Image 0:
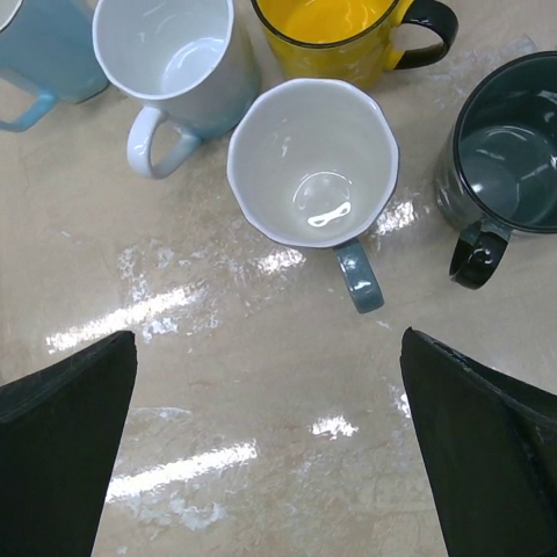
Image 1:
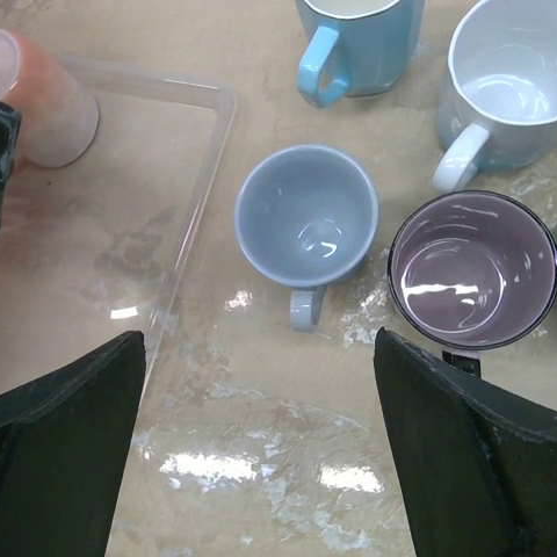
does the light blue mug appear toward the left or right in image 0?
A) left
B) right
A
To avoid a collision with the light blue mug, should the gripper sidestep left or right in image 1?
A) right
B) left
B
